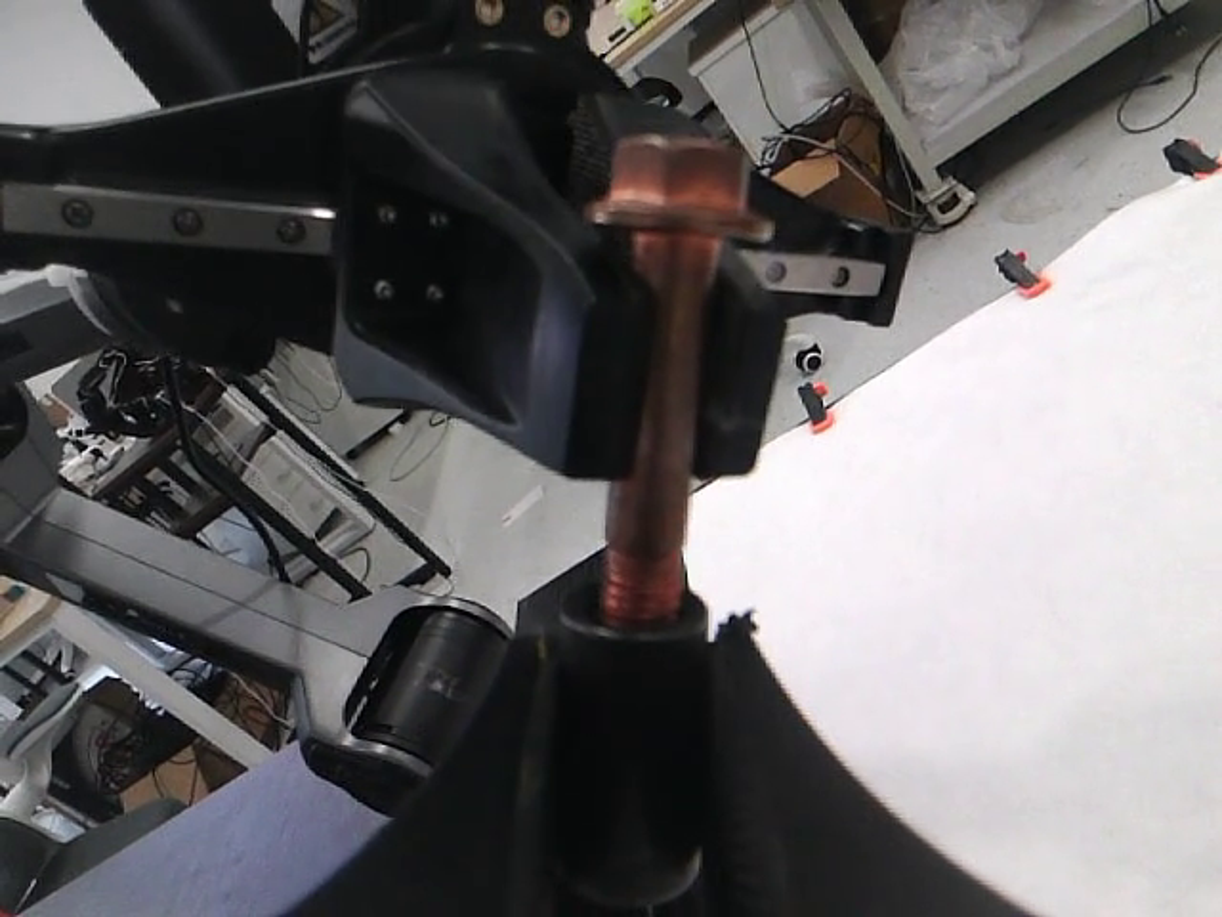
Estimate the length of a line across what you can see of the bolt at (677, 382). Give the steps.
Real span ≈ 5.1 cm
Edges: (675, 141), (679, 606)
Apparent span = √((679 - 675)² + (606 - 141)²) = 465 px
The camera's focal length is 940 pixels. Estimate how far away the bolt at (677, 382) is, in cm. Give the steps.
Depth = focal length · real span / apparent span = 940 · 5.1 / 465 = 10.3 cm
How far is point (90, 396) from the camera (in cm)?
228.3
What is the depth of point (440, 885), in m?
0.070
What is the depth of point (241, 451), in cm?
275.1
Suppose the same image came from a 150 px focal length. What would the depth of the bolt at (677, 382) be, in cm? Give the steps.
Depth = focal length · real span / apparent span = 150 · 5.1 / 465 = 1.6 cm
